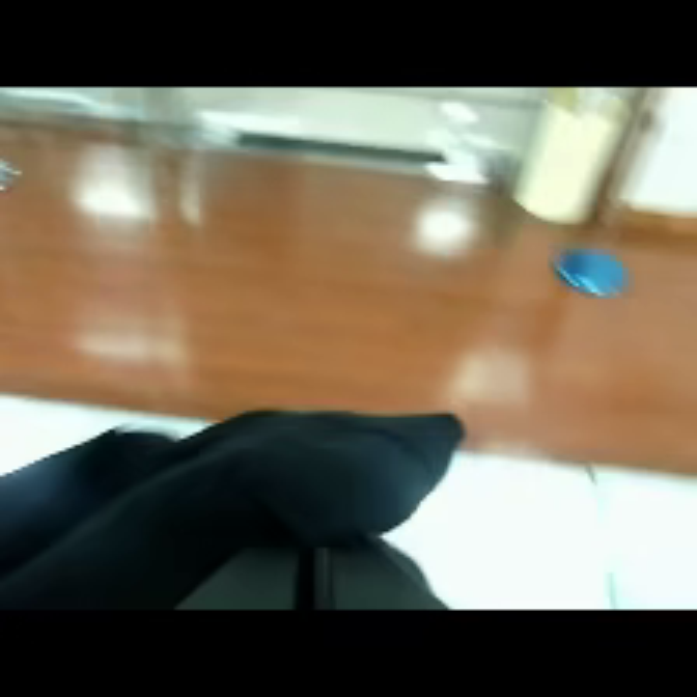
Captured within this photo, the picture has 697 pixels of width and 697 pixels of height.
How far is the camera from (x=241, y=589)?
0.137 meters

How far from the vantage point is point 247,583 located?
0.141 metres
